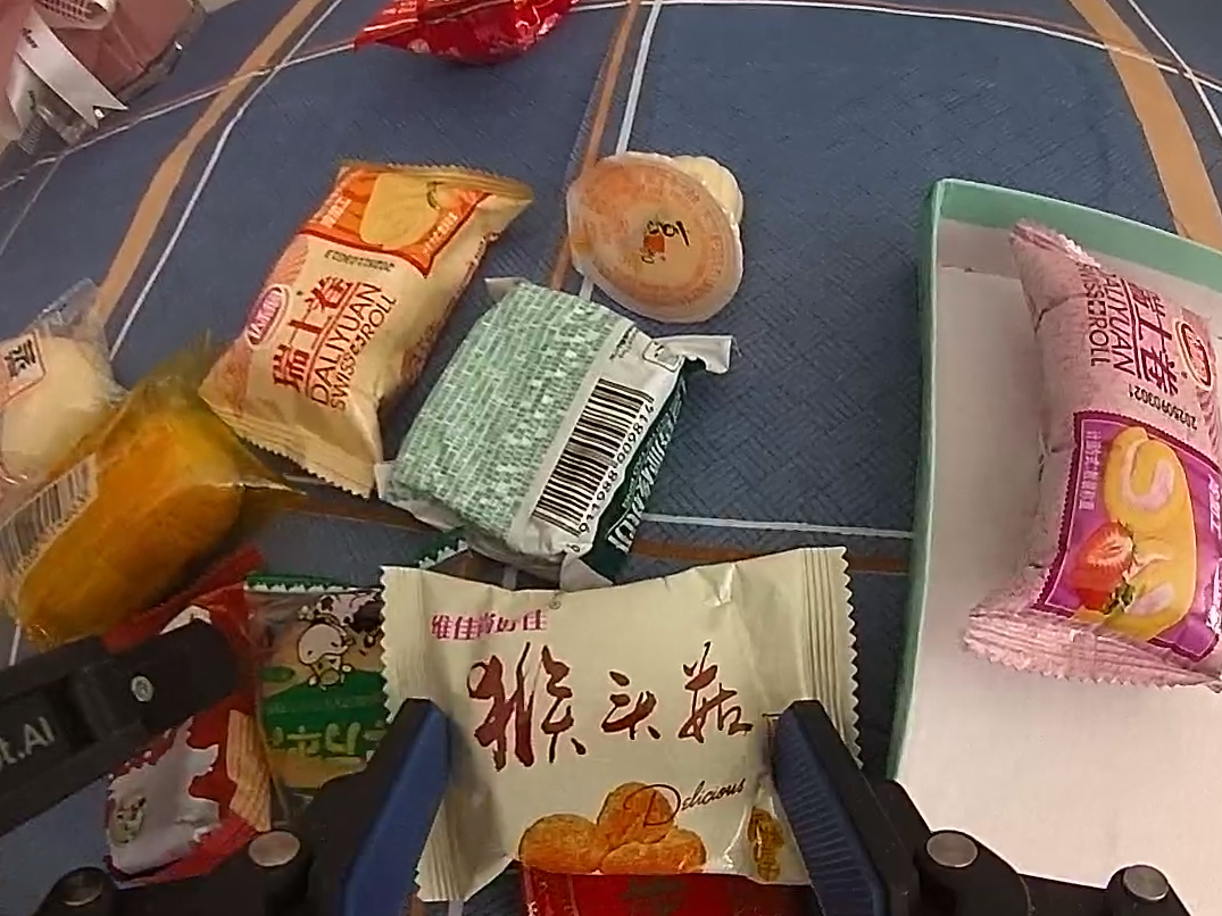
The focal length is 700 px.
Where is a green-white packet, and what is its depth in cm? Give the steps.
Position in the image: (546, 422)
Edge pixels: (475, 541), (619, 315)
Size in the image = √((619 − 475)² + (541 − 315)²) = 268 px
Actual size ≈ 5.8 cm
Distance = focal length × actual size ÷ size in the image = 700 × 5.8 ÷ 268 = 15.1 cm
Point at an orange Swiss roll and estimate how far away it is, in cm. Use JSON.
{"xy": [355, 321], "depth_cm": 16.0}
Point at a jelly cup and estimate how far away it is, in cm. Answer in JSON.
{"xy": [656, 252], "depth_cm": 16.3}
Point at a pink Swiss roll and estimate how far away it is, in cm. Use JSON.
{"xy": [1128, 468], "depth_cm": 10.3}
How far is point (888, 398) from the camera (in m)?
0.157
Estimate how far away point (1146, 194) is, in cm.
15.9
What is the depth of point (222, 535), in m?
0.171
